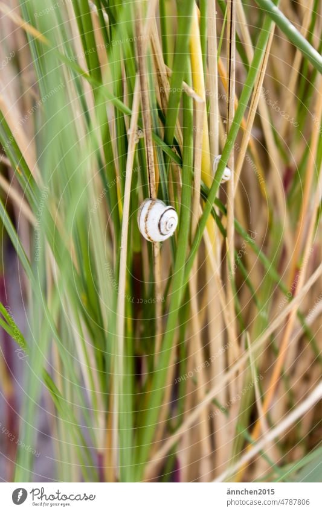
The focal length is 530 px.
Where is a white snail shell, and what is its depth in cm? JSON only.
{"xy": [156, 220], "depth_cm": 17.9}
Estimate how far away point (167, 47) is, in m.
0.180
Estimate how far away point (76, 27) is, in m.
0.173
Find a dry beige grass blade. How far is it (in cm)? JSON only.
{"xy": [124, 245], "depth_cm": 18.4}
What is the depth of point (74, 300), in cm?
19.1
